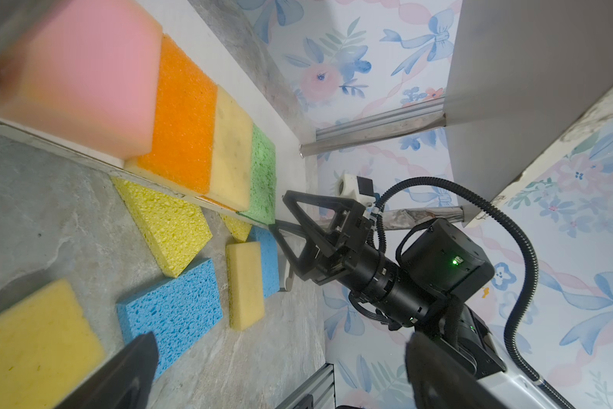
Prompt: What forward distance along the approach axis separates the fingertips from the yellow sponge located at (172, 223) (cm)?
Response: 18.0 cm.

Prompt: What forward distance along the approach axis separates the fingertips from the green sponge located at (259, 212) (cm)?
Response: 22.0 cm.

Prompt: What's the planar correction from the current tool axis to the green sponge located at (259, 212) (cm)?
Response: Left 2.7 cm and down 7.6 cm.

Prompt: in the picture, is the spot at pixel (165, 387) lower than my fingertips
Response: Yes.

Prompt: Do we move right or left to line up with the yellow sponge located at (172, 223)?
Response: Left.

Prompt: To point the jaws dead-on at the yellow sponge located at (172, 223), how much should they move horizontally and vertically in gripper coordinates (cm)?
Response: Left 12.0 cm and down 6.6 cm.

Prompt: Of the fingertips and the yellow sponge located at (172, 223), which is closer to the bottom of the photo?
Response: The fingertips.

